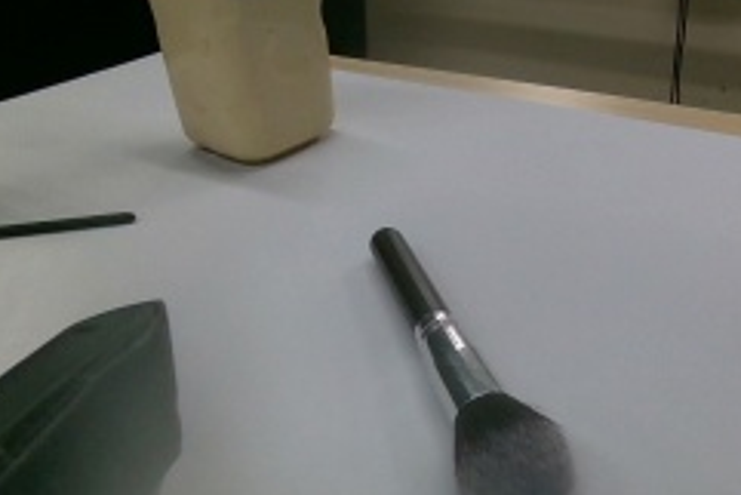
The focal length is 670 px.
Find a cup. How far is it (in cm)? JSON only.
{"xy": [238, 1], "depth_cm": 36.4}
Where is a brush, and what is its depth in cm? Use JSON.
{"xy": [515, 471], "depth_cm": 17.9}
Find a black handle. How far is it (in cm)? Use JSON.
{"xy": [413, 290], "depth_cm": 26.8}
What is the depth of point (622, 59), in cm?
148.4
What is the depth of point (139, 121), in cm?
50.0
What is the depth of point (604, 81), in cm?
152.8
